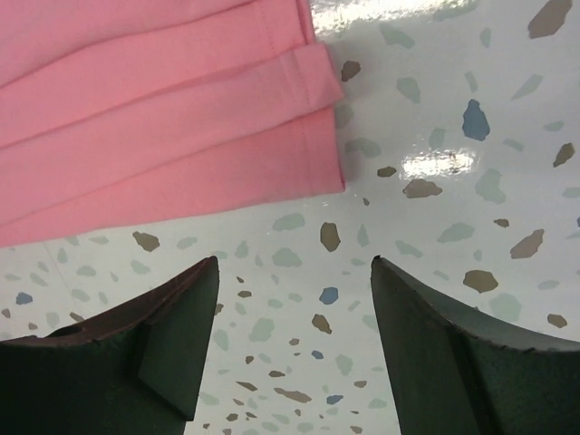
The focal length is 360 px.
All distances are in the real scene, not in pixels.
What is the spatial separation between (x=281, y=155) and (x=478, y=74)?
0.358 ft

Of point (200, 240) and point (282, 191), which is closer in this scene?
point (282, 191)

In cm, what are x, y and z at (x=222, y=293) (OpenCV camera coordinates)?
(-5.4, 5.1, 25.9)

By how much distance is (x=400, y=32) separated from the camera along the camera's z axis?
171 millimetres

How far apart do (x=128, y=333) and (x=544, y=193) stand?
0.212 meters

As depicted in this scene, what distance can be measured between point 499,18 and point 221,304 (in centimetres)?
23.8

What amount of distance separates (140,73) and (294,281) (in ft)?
0.516

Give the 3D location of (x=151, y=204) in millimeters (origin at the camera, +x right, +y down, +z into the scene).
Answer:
(-96, -12, 234)

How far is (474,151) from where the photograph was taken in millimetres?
190

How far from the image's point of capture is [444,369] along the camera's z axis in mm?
77

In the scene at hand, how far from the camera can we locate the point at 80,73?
20.3 cm

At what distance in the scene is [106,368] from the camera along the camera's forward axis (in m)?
0.063

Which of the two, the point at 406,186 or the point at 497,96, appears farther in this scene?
the point at 406,186

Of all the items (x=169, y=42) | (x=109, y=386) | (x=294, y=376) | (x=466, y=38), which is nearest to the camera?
(x=109, y=386)

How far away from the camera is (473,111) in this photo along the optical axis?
181 millimetres

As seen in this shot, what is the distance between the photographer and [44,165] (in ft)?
0.766

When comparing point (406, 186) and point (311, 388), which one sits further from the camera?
point (311, 388)

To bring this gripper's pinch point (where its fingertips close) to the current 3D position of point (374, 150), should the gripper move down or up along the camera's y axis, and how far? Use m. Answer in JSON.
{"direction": "up", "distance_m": 0.058}

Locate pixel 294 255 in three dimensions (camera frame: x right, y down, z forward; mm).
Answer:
(-2, 21, 235)

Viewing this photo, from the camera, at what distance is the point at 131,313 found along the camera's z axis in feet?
0.285

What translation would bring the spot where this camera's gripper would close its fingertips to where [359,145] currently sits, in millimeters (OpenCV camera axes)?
(36, -61, 48)

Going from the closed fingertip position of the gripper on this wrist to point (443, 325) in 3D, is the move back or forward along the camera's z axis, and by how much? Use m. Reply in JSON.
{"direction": "back", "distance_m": 0.071}

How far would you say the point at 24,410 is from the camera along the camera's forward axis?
0.049 m

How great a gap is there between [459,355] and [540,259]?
0.590 feet

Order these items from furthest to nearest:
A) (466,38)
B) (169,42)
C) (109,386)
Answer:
(169,42) → (466,38) → (109,386)

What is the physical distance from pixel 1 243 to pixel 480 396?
0.332 metres

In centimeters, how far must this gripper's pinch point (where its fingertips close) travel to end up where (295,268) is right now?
9.1
